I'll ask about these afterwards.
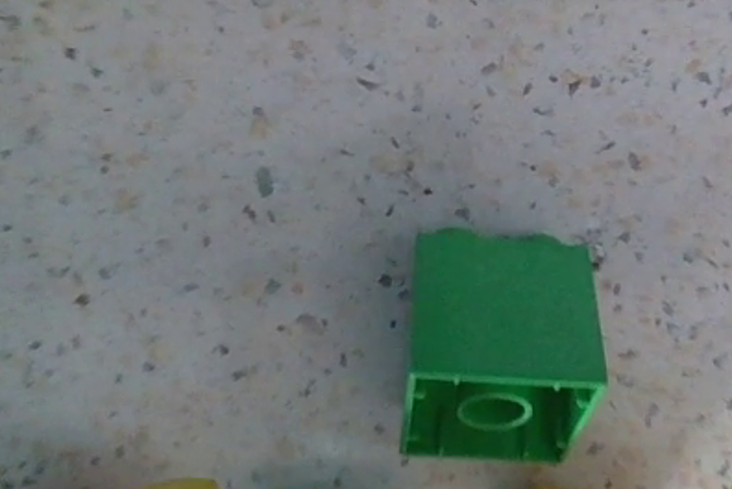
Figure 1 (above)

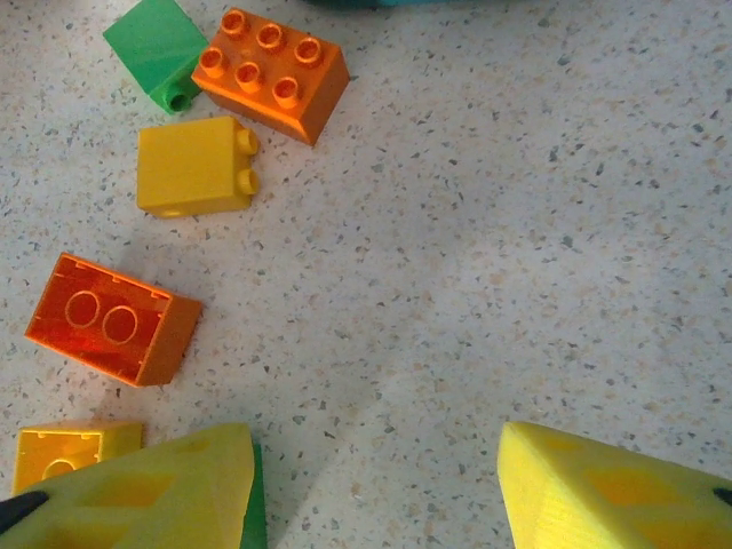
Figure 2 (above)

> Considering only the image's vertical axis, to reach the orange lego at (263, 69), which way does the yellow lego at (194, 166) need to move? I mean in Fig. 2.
up
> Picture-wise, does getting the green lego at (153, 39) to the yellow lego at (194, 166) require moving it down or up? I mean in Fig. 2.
down
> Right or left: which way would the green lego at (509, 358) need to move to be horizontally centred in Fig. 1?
left
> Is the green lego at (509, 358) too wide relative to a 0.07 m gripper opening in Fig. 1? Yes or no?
No
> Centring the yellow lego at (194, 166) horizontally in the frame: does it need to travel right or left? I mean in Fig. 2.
right
